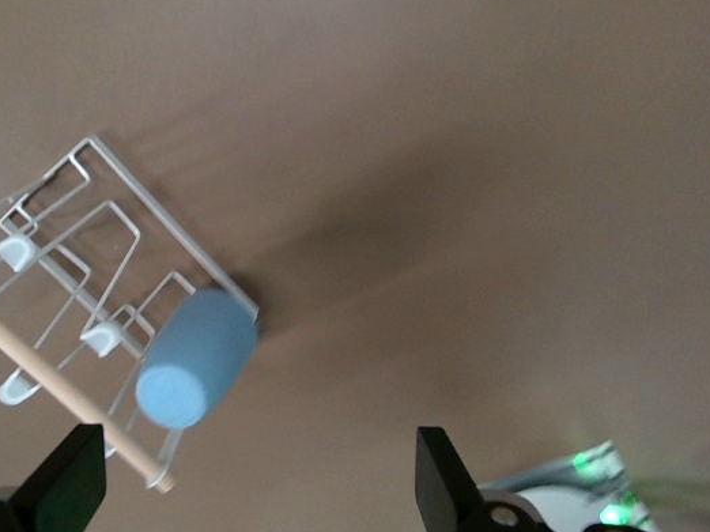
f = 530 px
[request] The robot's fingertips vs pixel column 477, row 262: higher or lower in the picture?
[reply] Lower
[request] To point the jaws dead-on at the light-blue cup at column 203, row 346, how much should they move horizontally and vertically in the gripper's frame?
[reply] Left: 0.06 meters / down: 0.04 meters
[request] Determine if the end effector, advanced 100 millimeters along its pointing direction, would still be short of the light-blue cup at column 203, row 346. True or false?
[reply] True
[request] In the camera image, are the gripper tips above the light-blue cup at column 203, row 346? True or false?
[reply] False
